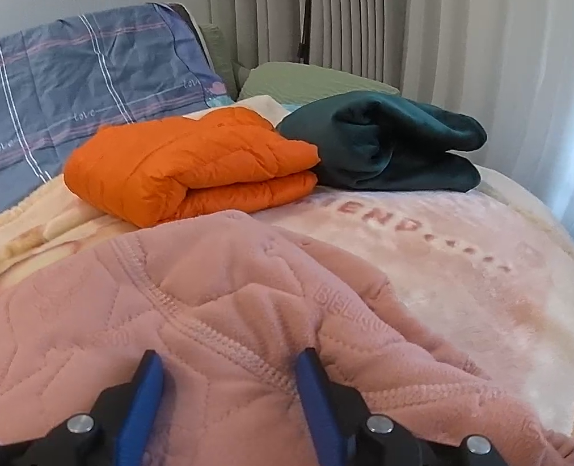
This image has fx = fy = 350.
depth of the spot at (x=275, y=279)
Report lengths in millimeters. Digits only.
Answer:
149
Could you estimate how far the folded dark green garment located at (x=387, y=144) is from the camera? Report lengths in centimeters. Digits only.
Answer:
43
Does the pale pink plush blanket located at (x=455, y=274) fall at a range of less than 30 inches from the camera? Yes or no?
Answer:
Yes
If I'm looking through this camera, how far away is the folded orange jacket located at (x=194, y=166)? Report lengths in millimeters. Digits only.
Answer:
313
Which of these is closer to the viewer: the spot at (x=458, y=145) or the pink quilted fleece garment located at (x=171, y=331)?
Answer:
pink quilted fleece garment located at (x=171, y=331)
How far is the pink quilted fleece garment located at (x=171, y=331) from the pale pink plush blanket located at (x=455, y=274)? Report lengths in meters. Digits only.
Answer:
0.26
